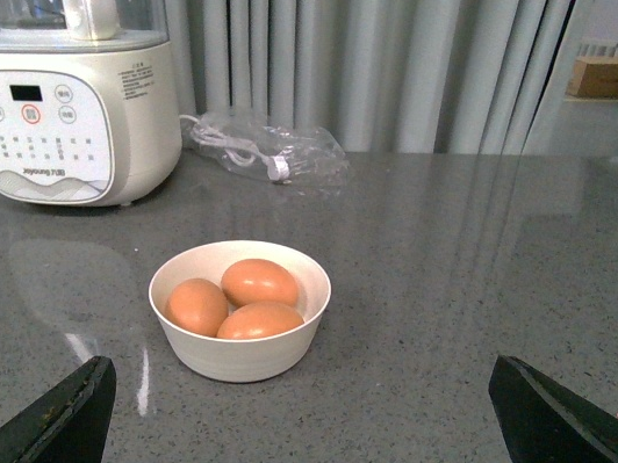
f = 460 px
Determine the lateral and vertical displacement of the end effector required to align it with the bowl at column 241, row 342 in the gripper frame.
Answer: 0.017 m left, 0.095 m down.
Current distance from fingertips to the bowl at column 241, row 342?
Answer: Roughly 0.157 m.
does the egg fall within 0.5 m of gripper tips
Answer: Yes.
